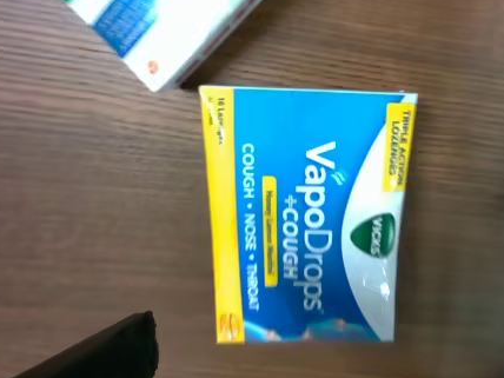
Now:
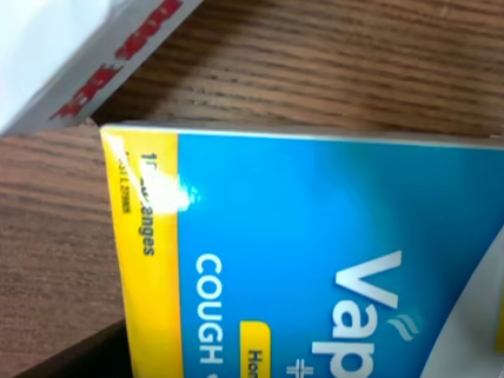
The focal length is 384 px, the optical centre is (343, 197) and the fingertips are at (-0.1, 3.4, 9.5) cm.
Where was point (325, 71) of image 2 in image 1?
[301, 58]
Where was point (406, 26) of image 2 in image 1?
[343, 34]
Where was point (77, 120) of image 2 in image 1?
[177, 86]
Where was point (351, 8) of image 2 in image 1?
[314, 25]
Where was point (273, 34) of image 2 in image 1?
[274, 40]
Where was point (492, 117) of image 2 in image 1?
[392, 81]
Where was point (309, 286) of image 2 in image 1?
[294, 158]
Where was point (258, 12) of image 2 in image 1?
[266, 29]
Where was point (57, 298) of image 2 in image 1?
[156, 188]
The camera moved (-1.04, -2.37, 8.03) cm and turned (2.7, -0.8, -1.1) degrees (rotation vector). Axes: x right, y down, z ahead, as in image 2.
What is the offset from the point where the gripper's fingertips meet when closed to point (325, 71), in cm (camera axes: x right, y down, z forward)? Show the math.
Same point in image 1: (301, 58)
Lens distortion: small
Without the rotation = (301, 58) rotated by (-2.7, 0.8, 1.1) degrees = (309, 78)
Parallax in x = 309 − 325 = -16 px
Pixels from centre = 309 − 343 = -34 px
Depth = (focal length × move right − pixels from centre × move ahead) ÷ parallax = (384 × (-1.04) − (-34) × 8.03) ÷ (-16) = (-399.36 − (-273.02)) ÷ (-16) = -126.34 ÷ (-16) = 7.9 cm
Right of the camera = (x − centre x) × depth ÷ focal length = (325 − 343) × 7.9 ÷ 384 = -0.4 cm
Down from the camera = (y − centre y) × depth ÷ focal length = (71 − 197) × 7.9 ÷ 384 = -2.6 cm
From the fingertips = (right, down, depth) − fingertips = (-0.4, -2.6, 7.9) − (-0.1, 3.4, 9.5) = (-0.3, -6.0, -1.6) cm
If I closed now, would that point be between the fingertips? no
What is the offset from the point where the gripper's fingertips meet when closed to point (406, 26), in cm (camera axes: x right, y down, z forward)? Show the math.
Same point in image 1: (343, 34)
Lens distortion: small
Without the rotation = (343, 34) rotated by (-2.7, 0.8, 1.1) degrees = (351, 55)
Parallax in x = 351 − 406 = -55 px
Pixels from centre = 351 − 343 = 8 px
Depth = (focal length × move right − pixels from centre × move ahead) ÷ parallax = (384 × (-1.04) − 8 × 8.03) ÷ (-55) = (-399.36 − 64.24) ÷ (-55) = -463.6 ÷ (-55) = 8.4 cm
Right of the camera = (x − centre x) × depth ÷ focal length = (406 − 343) × 8.4 ÷ 384 = 1.4 cm
Down from the camera = (y − centre y) × depth ÷ focal length = (26 − 197) × 8.4 ÷ 384 = -3.7 cm
From the fingertips = (right, down, depth) − fingertips = (1.4, -3.7, 8.4) − (-0.1, 3.4, 9.5) = (1.5, -7.1, -1.1) cm
If I closed now, would that point be between the fingertips? no
